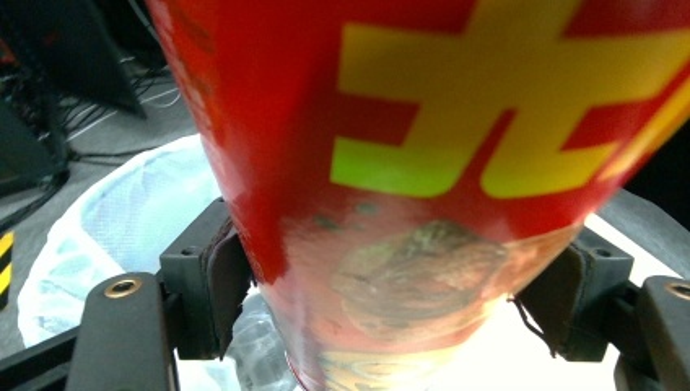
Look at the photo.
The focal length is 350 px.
What's the distance between the surface at [124, 235] and the surface at [186, 158]?
Answer: 7cm.
Which is farther out, the surface at [43, 36] or the surface at [31, 241]?
Answer: The surface at [43, 36].
How far is the surface at [91, 17] beyond the surface at [80, 248] as seen from the camera?
Answer: 103cm.
So which is further, the surface at [103, 77] or the surface at [186, 158]?
Answer: The surface at [103, 77].
how far away is the surface at [124, 235] from the camera in this shot
Answer: 27cm.
